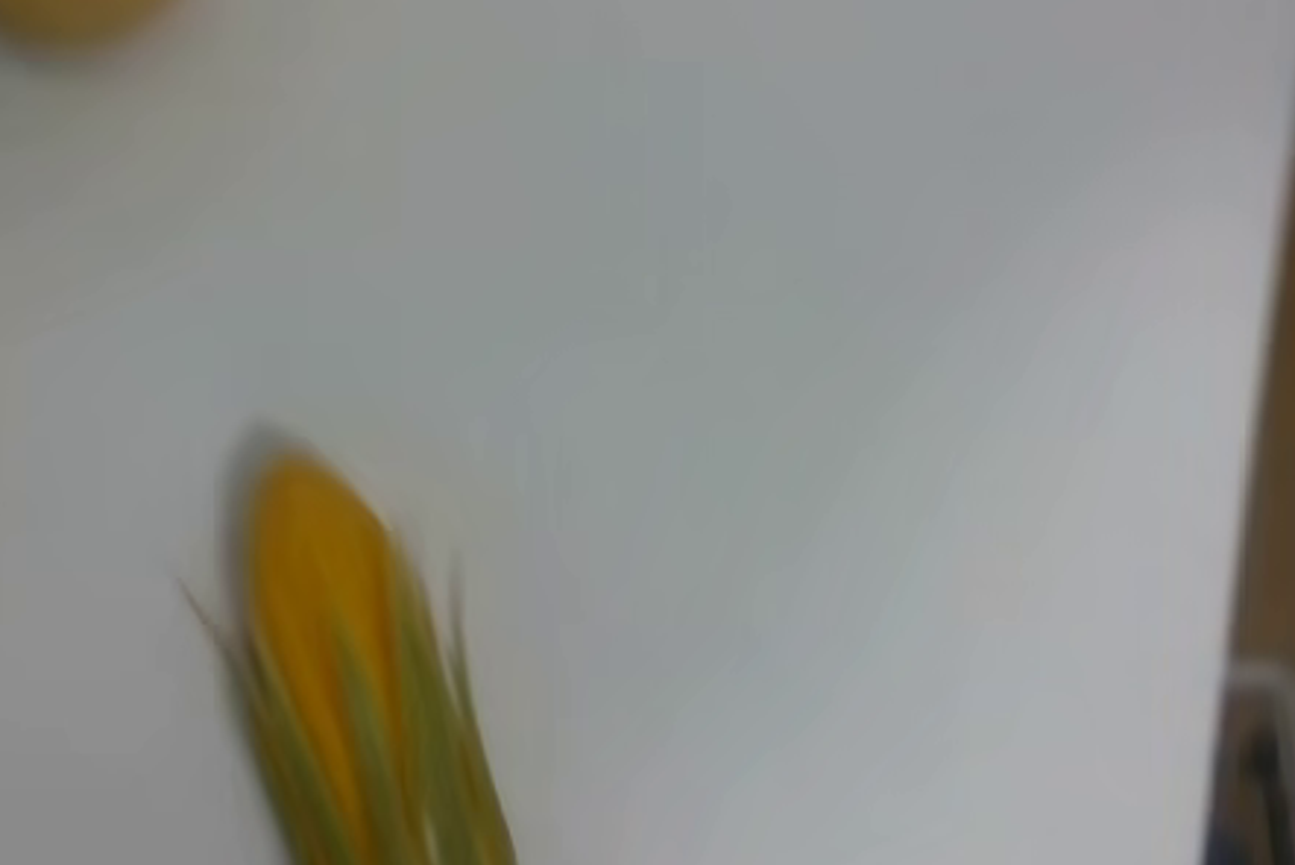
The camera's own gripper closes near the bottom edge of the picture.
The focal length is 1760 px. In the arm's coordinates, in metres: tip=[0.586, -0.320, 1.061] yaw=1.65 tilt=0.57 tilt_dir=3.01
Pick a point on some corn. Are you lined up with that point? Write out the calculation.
Corn: at (385, 799)
Where the gripper would land: (434, 739)
Error right in the image ≈ -0.011 m
Error up in the image ≈ -0.012 m
Image right, in the arm's axes = (cos(yaw), sin(yaw)) = (cos(1.65), sin(1.65)) = (-0.079, 0.997)
Image up, in the arm's axes = (-sin(yaw), cos(yaw)) = (-0.997, -0.079)
Move = error right × image right + error up × image up = -0.011 × (-0.079, 0.997) + (-0.012) × (-0.997, -0.079) = (0.013, -0.010) m
Goal = tip + move = (0.586, -0.320) + (0.013, -0.010) = (0.599, -0.330) m
Length of the move = √(0.013² + (-0.010)²) = 0.016 m
Lined up (within 0.02 m)? 0.016 < 0.02, so yes
